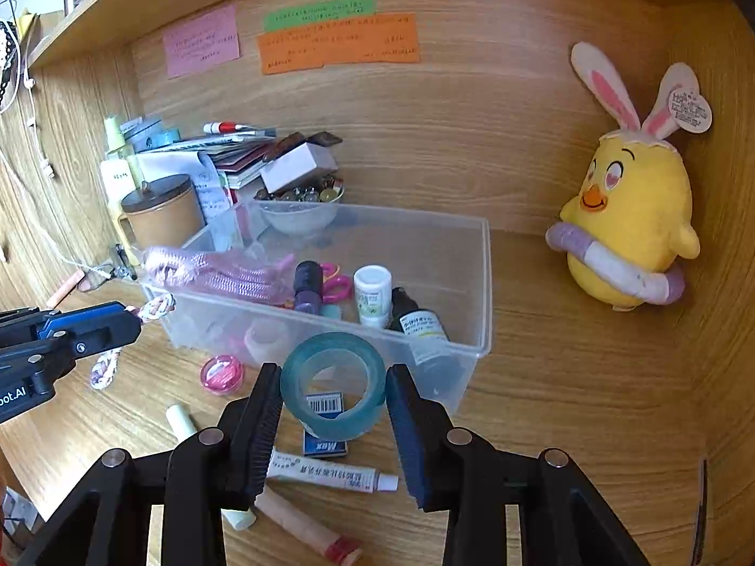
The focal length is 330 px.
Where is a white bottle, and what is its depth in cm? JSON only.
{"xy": [372, 292], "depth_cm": 24.6}
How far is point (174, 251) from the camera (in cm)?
21.5
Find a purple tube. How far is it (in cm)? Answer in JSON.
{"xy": [308, 282], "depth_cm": 28.3}
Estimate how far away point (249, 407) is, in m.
0.091
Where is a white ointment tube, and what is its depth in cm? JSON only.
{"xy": [328, 476], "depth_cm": 17.2}
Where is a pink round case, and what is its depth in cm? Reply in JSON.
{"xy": [221, 374], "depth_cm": 24.5}
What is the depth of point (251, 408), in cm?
9.1
